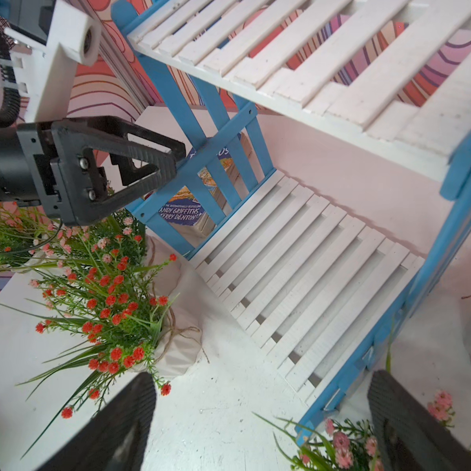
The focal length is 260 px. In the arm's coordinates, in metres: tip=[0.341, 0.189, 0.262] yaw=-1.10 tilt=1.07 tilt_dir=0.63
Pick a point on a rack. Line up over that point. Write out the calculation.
Rack: pixel (320, 287)
Going straight down, the gripper lands at: (324, 410)
Error right in the picture ≈ 0.010 m
Error up in the picture ≈ 0.131 m
Picture right, in the arm's axes = (cos(yaw), sin(yaw)) = (cos(-1.10), sin(-1.10)) = (0.454, -0.891)
Picture up, in the arm's axes = (-sin(yaw), cos(yaw)) = (0.891, 0.454)
Move = error right * picture right + error up * picture up = 0.010 * (0.454, -0.891) + 0.131 * (0.891, 0.454) = (0.121, 0.051) m
Target = tip + move = (0.341, 0.189) + (0.121, 0.051) = (0.462, 0.240) m
Length of the move = sqrt(0.121^2 + 0.051^2) = 0.131 m
Lined up before the move (within 0.02 m)? 0.131 >= 0.02, so no
